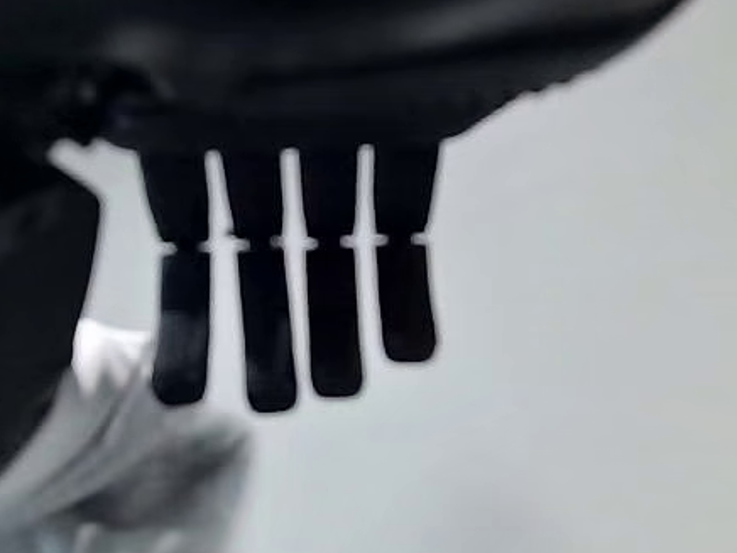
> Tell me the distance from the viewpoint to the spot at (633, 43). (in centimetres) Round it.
roughly 6 centimeters
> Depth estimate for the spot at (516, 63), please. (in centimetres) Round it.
roughly 6 centimeters
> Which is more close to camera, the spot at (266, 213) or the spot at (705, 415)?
the spot at (266, 213)
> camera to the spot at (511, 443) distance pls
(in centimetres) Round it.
roughly 45 centimeters
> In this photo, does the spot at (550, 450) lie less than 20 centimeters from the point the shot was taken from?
no
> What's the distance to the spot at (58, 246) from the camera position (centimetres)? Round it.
roughly 7 centimeters
